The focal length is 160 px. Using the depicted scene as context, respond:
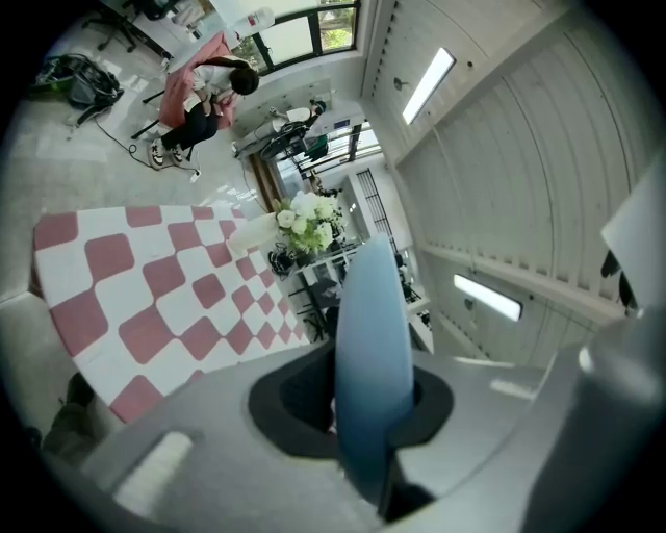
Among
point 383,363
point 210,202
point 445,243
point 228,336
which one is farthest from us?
point 445,243

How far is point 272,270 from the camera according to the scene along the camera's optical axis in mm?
2101

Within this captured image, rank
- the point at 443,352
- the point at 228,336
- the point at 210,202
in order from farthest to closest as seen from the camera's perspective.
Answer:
the point at 443,352 > the point at 210,202 > the point at 228,336

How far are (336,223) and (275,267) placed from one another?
1890 millimetres

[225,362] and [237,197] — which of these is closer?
[225,362]

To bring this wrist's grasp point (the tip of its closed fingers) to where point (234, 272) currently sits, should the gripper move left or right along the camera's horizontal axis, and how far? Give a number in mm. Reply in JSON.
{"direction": "left", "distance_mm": 329}

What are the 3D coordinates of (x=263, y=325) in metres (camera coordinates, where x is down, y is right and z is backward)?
(0.198, -0.252, -0.457)

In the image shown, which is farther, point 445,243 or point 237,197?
point 445,243

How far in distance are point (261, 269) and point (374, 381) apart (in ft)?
1.932

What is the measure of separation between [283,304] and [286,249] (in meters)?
2.129

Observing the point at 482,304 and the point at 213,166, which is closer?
the point at 213,166

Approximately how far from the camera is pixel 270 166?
9.129 feet

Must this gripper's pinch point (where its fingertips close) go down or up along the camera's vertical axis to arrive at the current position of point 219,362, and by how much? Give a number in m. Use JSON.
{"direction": "down", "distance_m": 0.162}

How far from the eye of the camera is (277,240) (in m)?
2.598

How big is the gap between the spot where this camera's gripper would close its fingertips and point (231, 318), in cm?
38.7

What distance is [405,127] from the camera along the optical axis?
2.308 m

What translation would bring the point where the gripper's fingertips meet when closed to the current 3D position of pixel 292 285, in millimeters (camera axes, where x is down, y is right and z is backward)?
(316, -842, -2489)

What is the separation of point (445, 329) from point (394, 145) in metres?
4.682

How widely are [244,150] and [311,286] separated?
2.447m

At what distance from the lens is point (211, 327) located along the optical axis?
27.9 cm

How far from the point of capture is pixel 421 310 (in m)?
3.838

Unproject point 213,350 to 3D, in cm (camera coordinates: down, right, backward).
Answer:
(18.7, -27.8, -25.9)

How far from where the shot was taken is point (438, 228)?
279.9 centimetres

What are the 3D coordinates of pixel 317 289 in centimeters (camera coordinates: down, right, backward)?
(36.5, -33.7, -218.5)

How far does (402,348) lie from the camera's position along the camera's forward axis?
0.073 meters

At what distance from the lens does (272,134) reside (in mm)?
1832

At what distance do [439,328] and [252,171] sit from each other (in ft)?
19.067
